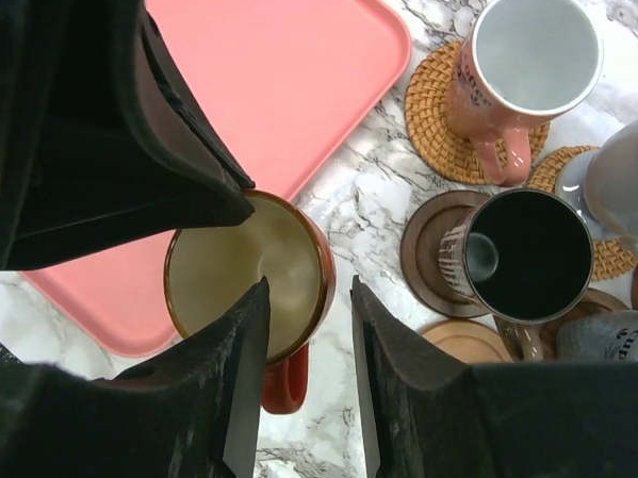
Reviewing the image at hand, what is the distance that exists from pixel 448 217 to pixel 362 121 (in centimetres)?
9.2

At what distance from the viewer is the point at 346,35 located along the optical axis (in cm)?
30.2

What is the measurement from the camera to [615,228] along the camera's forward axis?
0.240m

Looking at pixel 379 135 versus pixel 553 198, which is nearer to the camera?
pixel 553 198

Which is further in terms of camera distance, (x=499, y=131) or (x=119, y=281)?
(x=119, y=281)

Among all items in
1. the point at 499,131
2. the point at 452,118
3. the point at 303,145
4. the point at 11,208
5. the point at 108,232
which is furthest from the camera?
the point at 303,145

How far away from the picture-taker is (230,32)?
0.302m

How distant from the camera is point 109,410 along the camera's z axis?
0.148ft

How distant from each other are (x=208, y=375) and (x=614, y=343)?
0.232 meters

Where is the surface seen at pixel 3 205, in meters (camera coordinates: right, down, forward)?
(-0.060, -0.006, 0.080)

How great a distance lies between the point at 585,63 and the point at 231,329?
8.91 inches

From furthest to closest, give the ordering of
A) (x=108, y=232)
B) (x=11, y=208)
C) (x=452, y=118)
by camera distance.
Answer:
(x=452, y=118)
(x=108, y=232)
(x=11, y=208)

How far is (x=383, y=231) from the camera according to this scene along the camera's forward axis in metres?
0.297

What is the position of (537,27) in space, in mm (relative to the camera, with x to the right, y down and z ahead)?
(120, -116, 224)

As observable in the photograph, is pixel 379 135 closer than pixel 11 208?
No

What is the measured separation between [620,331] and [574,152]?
137 millimetres

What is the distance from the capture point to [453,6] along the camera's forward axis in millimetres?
307

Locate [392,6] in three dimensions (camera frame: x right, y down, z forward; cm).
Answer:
(5.5, -17.3, 30.7)

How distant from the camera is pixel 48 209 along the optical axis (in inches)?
3.98

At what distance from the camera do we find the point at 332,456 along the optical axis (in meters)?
0.288

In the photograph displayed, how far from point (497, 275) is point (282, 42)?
8.78 inches

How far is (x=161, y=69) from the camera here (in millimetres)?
97

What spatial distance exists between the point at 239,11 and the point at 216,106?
73 millimetres
